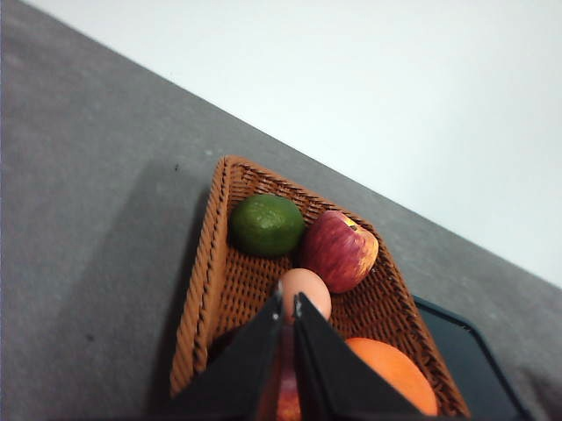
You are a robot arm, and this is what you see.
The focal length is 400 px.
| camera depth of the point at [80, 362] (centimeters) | 22.4 |
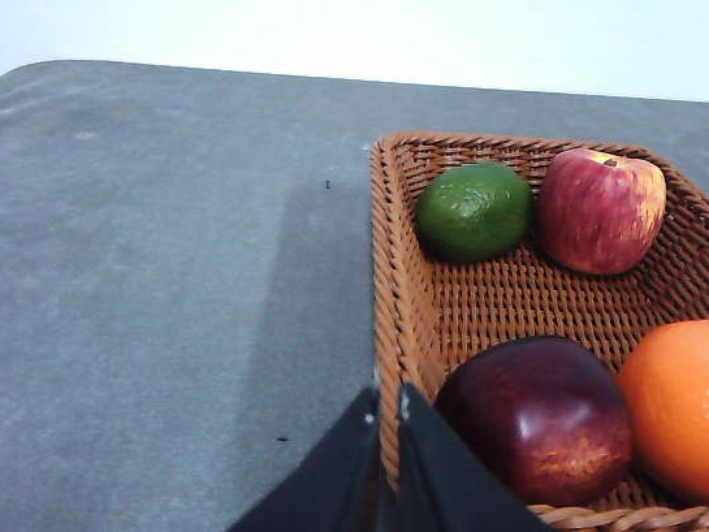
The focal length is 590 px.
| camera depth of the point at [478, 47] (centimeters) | 68.8 |
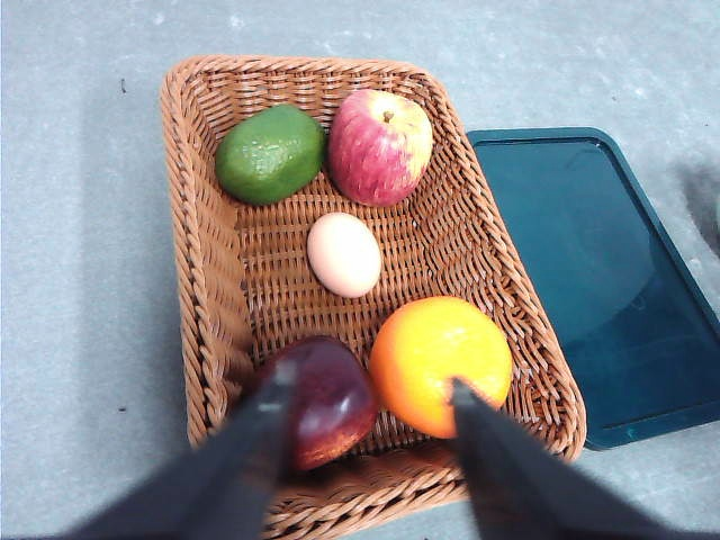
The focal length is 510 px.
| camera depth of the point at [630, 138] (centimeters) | 50.6 |
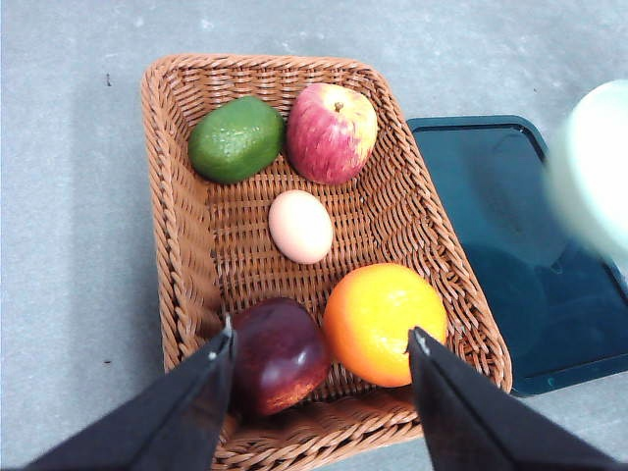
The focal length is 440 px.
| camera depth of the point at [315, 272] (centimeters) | 33.6 |
